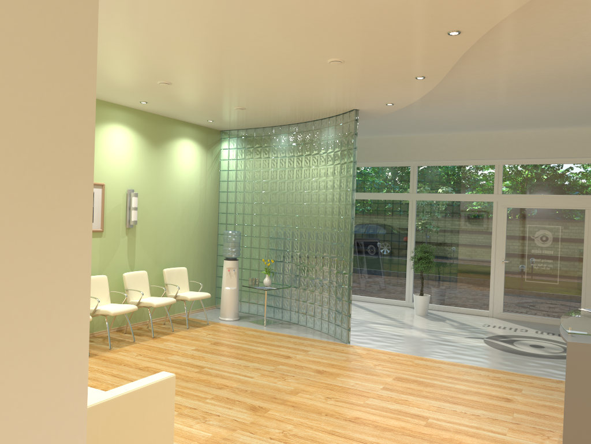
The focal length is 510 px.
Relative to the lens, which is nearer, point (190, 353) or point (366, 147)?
point (190, 353)

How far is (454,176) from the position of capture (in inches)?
399

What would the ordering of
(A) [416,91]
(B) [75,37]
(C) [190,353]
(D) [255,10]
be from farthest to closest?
(C) [190,353]
(A) [416,91]
(D) [255,10]
(B) [75,37]

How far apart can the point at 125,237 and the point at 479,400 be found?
210 inches

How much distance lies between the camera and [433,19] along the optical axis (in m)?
3.89

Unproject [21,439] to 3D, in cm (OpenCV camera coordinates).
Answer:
(-109, 86, 203)

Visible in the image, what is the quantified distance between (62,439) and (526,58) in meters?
5.22

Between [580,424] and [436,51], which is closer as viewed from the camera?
[580,424]

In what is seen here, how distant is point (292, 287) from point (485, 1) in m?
5.86

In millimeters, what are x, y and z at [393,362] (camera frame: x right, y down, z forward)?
(1243, 1778, 6503)

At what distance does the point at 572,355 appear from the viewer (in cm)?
329

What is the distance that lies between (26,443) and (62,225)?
0.88 metres

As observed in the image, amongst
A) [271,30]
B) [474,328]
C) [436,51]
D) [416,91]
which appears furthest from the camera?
[474,328]

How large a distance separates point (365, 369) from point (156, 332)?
325cm

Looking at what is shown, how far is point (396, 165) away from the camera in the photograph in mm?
10697

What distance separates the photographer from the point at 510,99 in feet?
22.9

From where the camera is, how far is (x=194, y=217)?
9.09 metres

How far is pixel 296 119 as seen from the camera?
27.1ft

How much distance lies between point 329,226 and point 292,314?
5.73ft

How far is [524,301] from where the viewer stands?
31.2 ft

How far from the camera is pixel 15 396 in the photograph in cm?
200

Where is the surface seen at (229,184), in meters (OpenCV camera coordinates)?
(-1.22, -0.69, 9.53)

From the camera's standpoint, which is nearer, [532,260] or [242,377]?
[242,377]
